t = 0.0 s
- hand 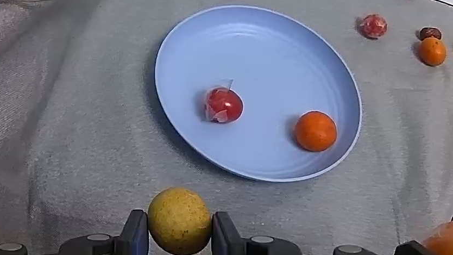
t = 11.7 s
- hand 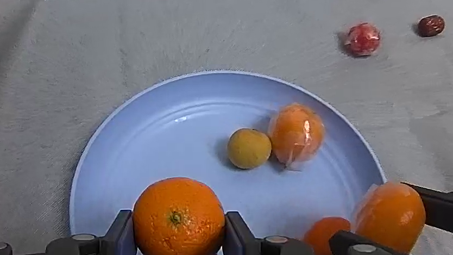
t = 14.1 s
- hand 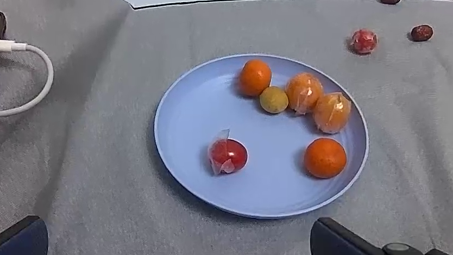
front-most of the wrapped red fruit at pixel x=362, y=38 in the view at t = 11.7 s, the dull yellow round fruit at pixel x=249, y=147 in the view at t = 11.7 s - the dull yellow round fruit
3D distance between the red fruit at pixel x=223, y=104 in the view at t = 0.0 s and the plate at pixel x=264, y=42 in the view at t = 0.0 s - 11 cm
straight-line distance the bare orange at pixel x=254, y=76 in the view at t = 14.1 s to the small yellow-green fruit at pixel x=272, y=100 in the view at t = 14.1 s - 3 cm
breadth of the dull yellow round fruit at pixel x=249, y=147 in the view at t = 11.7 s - 3 cm
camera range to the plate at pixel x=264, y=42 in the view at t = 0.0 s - 41 cm
